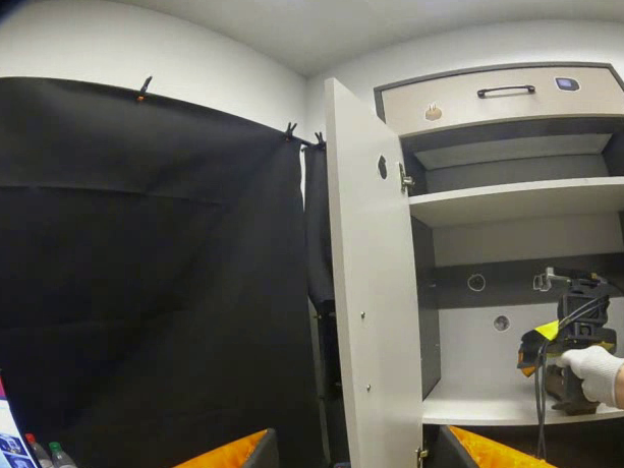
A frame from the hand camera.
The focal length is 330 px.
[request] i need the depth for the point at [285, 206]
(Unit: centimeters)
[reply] 119.5cm
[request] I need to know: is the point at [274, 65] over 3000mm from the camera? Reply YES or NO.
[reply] NO
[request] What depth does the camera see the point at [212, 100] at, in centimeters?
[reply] 129.9cm
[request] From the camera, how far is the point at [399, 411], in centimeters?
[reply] 38.6cm
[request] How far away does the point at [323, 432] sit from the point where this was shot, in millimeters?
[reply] 1054mm
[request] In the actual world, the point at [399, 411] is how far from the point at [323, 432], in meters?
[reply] 0.897m
